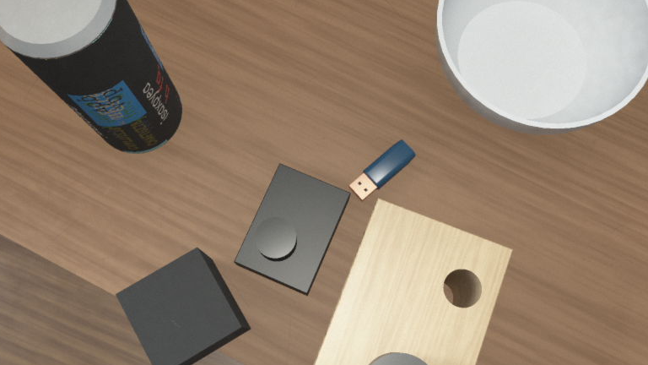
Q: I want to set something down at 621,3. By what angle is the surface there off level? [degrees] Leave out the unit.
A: 74
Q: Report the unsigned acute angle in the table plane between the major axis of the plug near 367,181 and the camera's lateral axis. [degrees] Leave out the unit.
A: 41
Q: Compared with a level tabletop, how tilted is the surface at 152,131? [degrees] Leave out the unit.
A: 90
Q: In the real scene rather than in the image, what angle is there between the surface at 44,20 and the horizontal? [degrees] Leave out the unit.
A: 0
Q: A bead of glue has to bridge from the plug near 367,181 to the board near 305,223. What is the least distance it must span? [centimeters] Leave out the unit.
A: 0.4
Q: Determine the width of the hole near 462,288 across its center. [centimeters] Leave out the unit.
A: 1.9
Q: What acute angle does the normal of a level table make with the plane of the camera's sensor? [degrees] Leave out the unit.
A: 75
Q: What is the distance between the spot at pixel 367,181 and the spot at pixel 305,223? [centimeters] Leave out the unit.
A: 4.7
